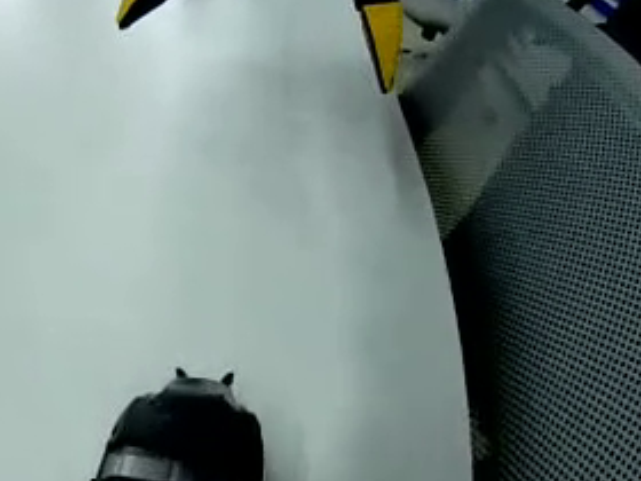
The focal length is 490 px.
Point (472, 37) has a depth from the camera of 35.1 centimeters.
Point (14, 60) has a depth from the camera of 39.9 centimeters.
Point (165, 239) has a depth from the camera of 26.7 centimeters.
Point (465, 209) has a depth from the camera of 34.6 centimeters.
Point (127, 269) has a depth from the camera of 24.8 centimeters.
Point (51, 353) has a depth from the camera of 20.5 centimeters.
